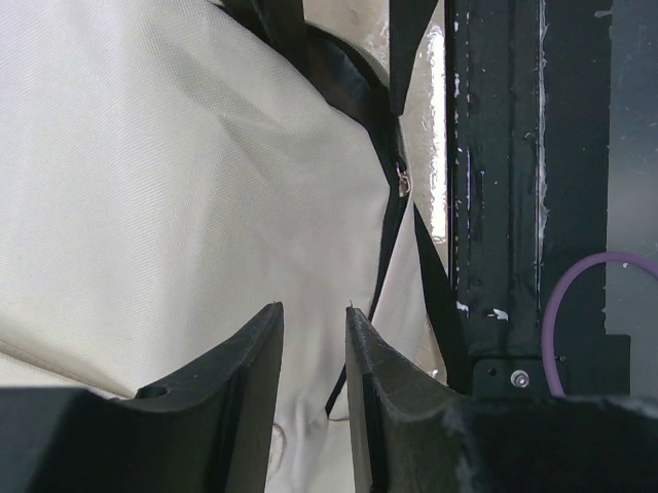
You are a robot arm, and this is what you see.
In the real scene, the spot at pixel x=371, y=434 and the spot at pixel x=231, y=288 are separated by 127mm, point to point.
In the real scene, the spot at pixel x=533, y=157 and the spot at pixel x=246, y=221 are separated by 227mm, point to point.
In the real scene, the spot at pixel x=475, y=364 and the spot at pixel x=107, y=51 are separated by 297mm, point to point.
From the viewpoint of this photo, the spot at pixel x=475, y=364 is 305mm away.
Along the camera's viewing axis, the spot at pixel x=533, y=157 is 294mm out.
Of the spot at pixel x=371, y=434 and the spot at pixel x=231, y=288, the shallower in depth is the spot at pixel x=371, y=434.
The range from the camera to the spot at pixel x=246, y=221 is 174mm.
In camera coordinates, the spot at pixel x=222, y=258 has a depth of 174mm.
